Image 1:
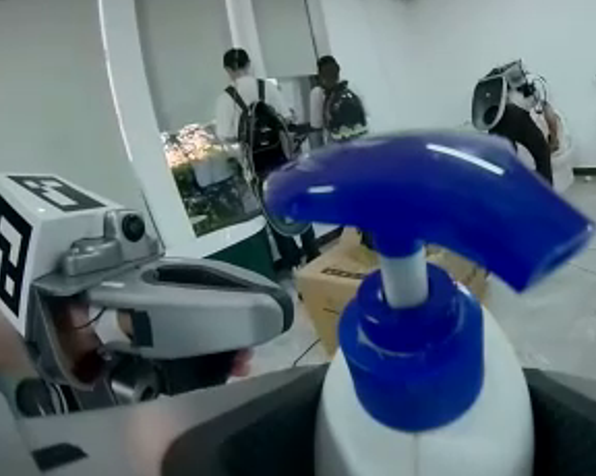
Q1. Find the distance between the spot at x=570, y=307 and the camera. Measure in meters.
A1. about 1.1 m

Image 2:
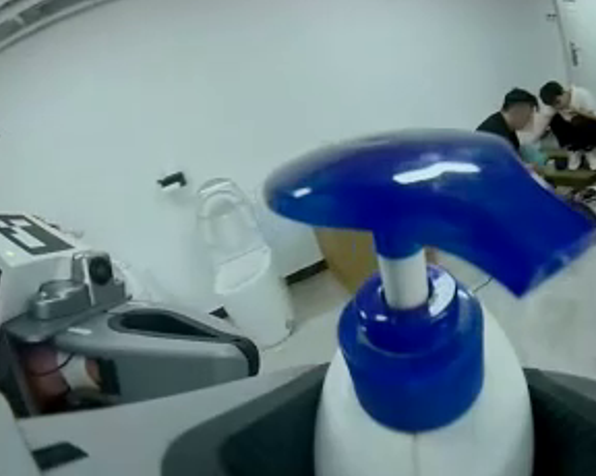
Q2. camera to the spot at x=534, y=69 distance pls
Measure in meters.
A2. about 2.6 m

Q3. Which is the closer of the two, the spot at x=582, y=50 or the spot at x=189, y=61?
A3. the spot at x=189, y=61

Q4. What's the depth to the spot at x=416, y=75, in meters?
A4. about 2.4 m

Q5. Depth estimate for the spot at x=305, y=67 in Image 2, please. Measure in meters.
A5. about 2.3 m

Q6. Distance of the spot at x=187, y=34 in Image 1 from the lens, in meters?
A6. about 2.4 m

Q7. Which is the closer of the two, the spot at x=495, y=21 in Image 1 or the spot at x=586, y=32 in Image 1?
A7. the spot at x=586, y=32 in Image 1

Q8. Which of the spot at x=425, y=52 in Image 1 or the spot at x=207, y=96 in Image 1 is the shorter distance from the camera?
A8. the spot at x=207, y=96 in Image 1

